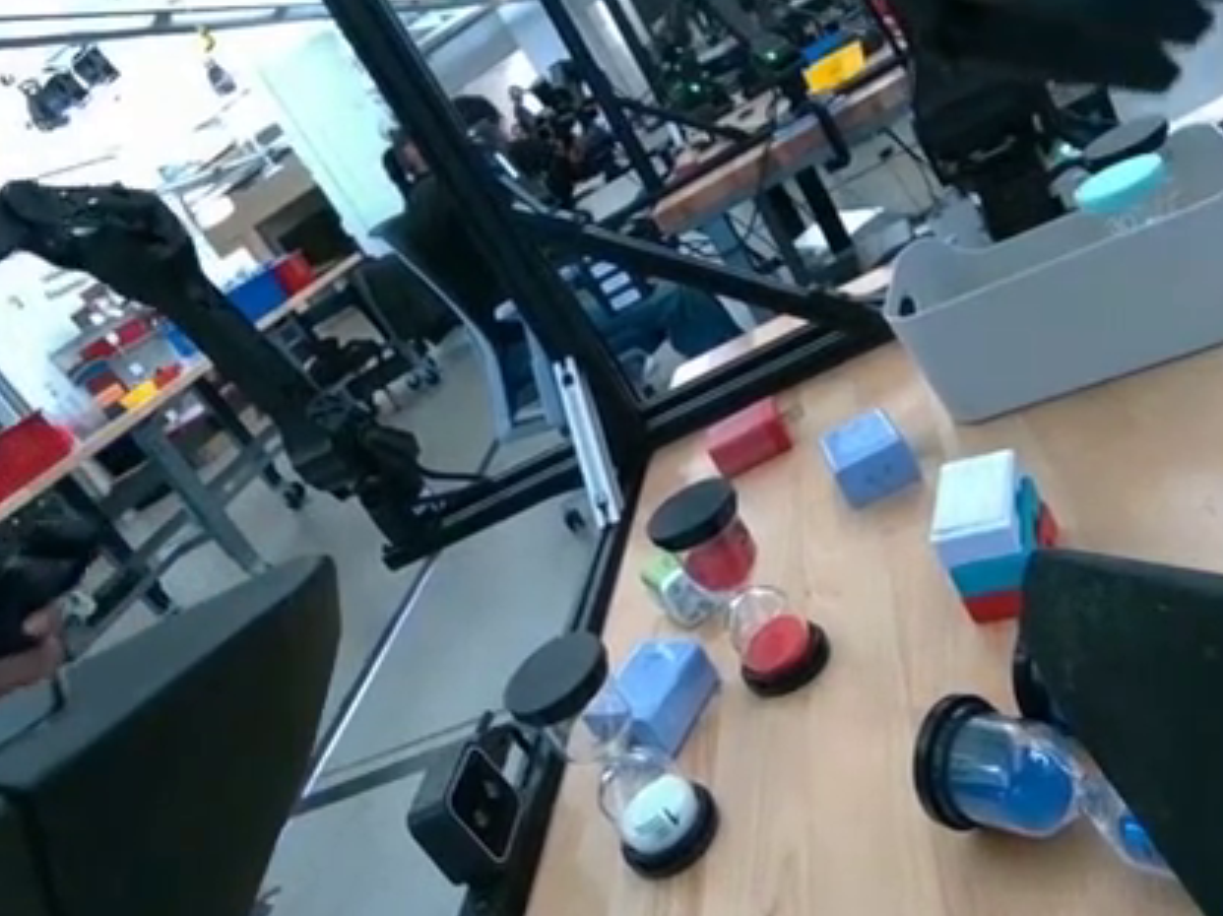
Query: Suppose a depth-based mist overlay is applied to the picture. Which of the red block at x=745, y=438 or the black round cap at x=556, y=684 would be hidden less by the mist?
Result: the black round cap
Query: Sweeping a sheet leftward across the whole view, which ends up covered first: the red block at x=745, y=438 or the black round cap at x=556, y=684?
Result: the red block
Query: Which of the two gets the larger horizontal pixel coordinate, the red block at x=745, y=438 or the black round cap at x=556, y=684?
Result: the red block
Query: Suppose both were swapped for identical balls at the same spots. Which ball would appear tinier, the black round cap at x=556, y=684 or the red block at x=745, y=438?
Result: the red block
